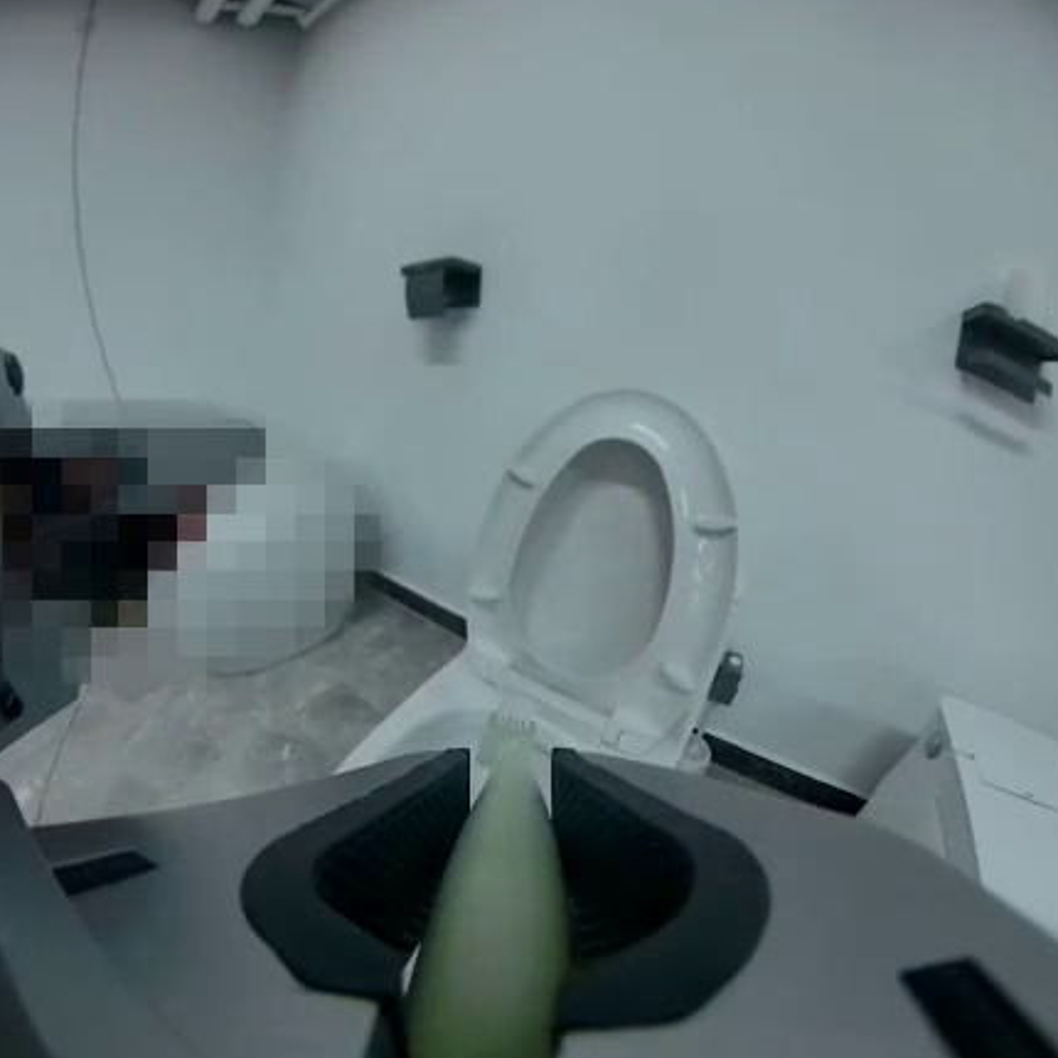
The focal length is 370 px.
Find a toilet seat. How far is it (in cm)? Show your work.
Position in the image: (604, 579)
Edges: (488, 515), (729, 609)
Span in pixels = sqrt((729 - 488)^2 + (609 - 515)^2) = 259 px
Actual span: about 33.1 cm
Distance = focal length * actual span / span in pixels = 370 * 33.1 / 259 = 47.3 cm
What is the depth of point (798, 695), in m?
0.67
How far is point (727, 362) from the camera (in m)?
0.55
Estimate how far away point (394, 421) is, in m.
1.06
